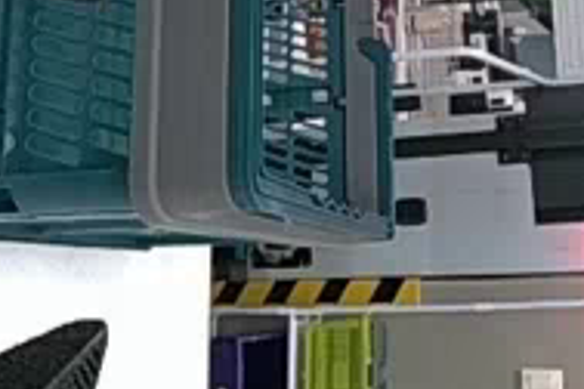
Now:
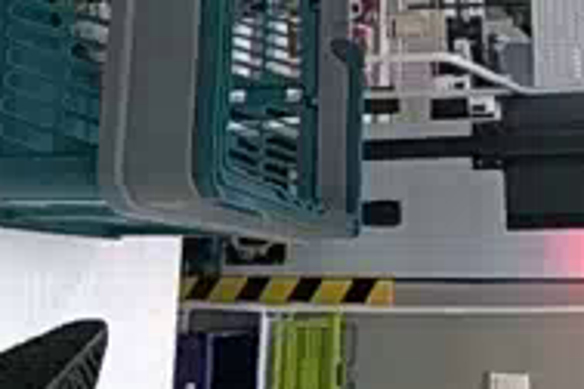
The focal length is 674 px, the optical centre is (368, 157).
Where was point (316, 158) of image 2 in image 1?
[346, 160]
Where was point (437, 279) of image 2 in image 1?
[464, 276]
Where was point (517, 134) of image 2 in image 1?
[544, 126]
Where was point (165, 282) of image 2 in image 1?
[194, 289]
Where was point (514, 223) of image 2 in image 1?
[544, 217]
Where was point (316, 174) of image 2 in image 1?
[346, 176]
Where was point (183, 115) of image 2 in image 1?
[216, 122]
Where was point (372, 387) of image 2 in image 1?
[403, 387]
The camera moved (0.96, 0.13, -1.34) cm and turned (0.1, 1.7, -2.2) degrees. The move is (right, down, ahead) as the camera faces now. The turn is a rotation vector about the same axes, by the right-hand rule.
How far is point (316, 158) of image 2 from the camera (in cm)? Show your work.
Same point in image 1: (346, 160)
Lens distortion: small
With the camera's turn undone = (346, 160) rotated by (-0.1, -1.7, 2.2) degrees = (326, 160)
Disparity in x = 326 - 316 = 10 px
Pixels from centre = 326 - 368 = -42 px
Depth = (focal length * move right - pixels from centre * move ahead) / disparity = (674 * 0.96 - (-42) * (-1.34)) / 10 = (647.04 - 56.28) / 10 = 590.76 / 10 = 59.1 cm
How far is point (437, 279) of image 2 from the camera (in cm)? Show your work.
Same point in image 1: (464, 276)
Lens distortion: small
With the camera's turn undone = (464, 276) rotated by (-0.1, -1.7, 2.2) degrees = (439, 280)
Disparity in x = 439 - 437 = 2 px, too small to triangulate
Depth by eye ≈ 226.3 cm
